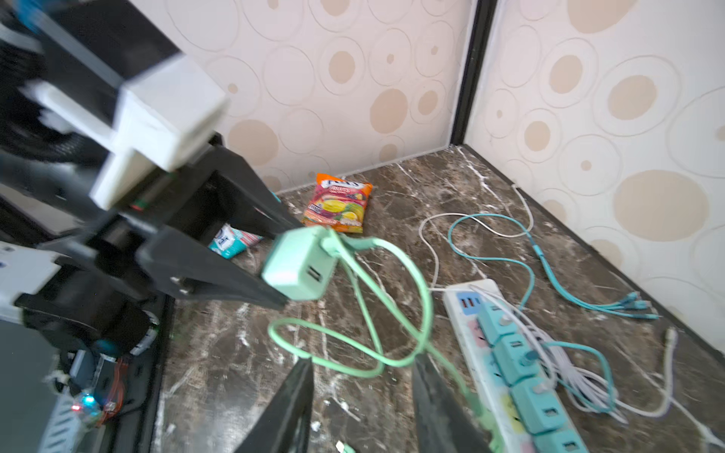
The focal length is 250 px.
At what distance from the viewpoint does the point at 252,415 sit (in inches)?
12.45

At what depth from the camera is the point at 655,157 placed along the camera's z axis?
374 mm

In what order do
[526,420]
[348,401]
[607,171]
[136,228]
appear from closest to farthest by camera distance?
[136,228]
[526,420]
[348,401]
[607,171]

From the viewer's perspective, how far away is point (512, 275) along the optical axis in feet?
1.409

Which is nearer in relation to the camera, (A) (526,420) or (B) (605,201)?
(A) (526,420)

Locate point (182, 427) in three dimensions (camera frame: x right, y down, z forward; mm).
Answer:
(-222, 235, 312)

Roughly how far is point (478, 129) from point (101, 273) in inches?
29.81

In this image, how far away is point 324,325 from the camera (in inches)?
15.23

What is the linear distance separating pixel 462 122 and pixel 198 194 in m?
0.715

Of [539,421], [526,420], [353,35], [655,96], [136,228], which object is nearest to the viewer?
[136,228]

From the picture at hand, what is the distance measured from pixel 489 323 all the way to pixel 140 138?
0.356 metres

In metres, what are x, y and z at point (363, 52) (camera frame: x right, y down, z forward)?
(0.003, -0.340, 0.537)

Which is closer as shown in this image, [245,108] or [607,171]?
[607,171]

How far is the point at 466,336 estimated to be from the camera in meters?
0.339

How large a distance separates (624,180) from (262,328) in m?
0.624

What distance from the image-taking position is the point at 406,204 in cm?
55.6

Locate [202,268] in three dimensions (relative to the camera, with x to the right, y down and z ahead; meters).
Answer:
(-0.086, 0.023, 0.138)

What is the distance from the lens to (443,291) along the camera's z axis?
0.393 m

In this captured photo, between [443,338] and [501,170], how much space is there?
46.2 cm

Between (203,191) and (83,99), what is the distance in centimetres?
7.6

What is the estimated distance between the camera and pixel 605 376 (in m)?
0.326

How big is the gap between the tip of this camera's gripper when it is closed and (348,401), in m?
0.278

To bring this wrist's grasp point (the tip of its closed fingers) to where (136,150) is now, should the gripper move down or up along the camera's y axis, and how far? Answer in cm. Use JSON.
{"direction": "up", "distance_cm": 7.8}

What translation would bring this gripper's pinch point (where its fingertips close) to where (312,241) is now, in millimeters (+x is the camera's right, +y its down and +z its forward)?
(-29, -41, 58)

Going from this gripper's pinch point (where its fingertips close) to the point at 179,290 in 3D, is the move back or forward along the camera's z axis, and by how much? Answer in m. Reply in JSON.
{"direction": "forward", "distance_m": 0.060}

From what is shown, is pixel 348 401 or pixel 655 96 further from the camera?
pixel 655 96

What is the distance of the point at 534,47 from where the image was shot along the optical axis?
1.618 feet
